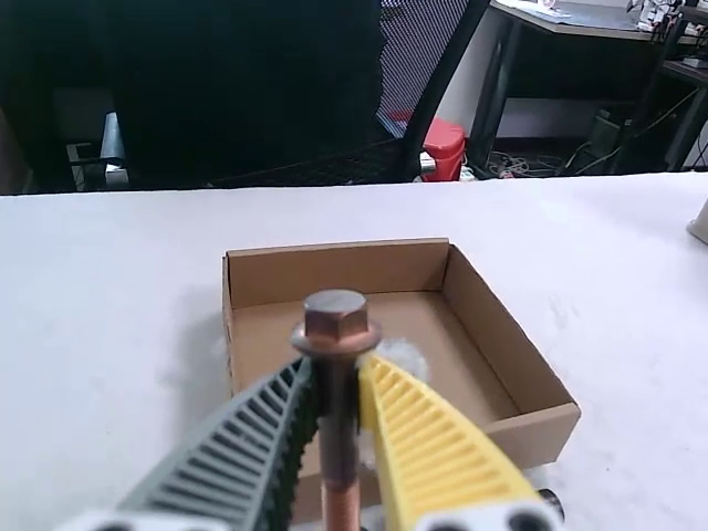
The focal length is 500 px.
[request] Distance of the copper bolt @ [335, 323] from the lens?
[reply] The estimated depth of the copper bolt @ [335, 323] from the camera is 11.0 cm.
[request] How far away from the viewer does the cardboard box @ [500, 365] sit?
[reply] The camera is separated from the cardboard box @ [500, 365] by 28.7 cm.
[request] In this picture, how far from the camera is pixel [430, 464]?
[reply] The distance between the lens and pixel [430, 464] is 8.6 cm.
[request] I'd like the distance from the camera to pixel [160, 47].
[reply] The estimated depth of pixel [160, 47] from the camera is 51.6 cm.
